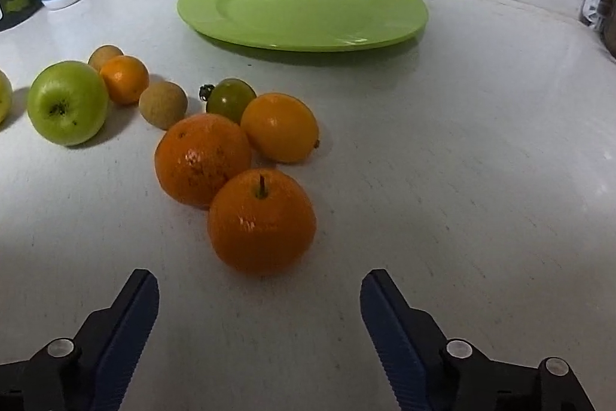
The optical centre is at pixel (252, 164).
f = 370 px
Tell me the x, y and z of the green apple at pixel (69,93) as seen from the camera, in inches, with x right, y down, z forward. (-4.0, -1.7, 7.0)
